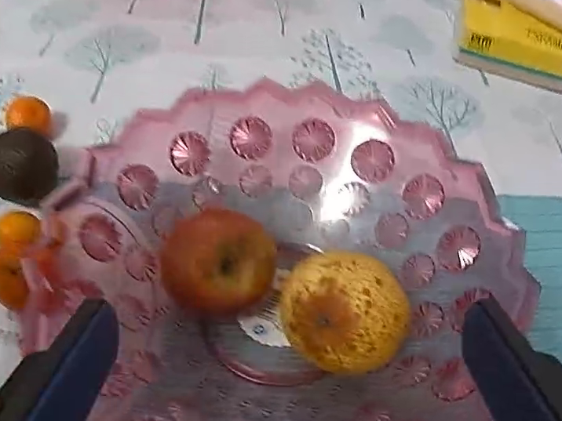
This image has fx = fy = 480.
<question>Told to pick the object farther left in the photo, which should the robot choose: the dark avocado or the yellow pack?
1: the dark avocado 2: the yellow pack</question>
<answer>1</answer>
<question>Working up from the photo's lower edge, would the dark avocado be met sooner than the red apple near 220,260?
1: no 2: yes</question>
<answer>1</answer>
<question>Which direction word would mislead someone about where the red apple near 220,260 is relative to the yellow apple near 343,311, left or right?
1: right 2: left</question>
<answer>1</answer>
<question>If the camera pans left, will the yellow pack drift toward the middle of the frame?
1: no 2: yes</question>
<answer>1</answer>
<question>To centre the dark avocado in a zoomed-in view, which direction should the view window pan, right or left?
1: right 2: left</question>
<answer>2</answer>
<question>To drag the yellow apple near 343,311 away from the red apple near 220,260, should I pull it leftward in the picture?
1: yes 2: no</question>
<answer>2</answer>
